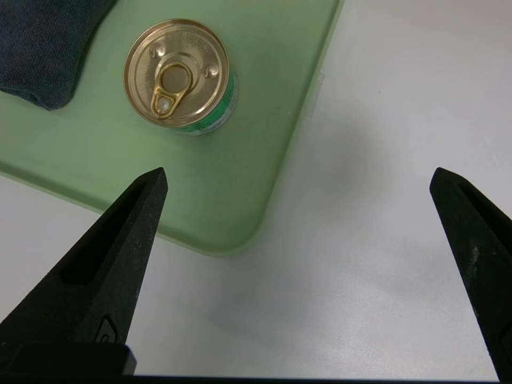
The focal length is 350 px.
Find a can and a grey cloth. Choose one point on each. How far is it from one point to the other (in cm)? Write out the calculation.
Can: pixel (180, 79), depth ≈ 20.7 cm
Grey cloth: pixel (33, 32), depth ≈ 21.0 cm
Difference across the image ≈ 9.6 cm
Depth difference = 21.0 - 20.7 = 0.3 cm
Total distance = √(difference across the image² + depth difference²) = √(9.6² + 0.3²) = 9.6 cm
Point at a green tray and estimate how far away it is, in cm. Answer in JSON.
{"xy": [76, 150], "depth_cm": 25.0}
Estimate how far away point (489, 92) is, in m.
0.221
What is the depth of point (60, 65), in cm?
22.5
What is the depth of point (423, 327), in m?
0.219
